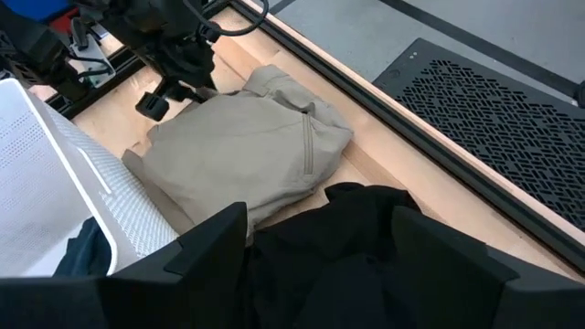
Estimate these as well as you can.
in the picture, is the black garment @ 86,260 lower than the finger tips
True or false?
True.
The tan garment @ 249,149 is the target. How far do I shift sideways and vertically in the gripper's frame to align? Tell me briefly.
Go 7.1 cm left and 6.5 cm down.
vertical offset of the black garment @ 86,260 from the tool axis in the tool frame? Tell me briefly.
The gripper should go 17.3 cm down.
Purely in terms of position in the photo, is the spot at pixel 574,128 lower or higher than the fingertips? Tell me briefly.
In the photo, the spot at pixel 574,128 appears higher than the fingertips.
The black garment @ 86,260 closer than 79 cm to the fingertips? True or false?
true
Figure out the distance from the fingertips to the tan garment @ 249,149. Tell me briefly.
30.6 cm in a straight line.
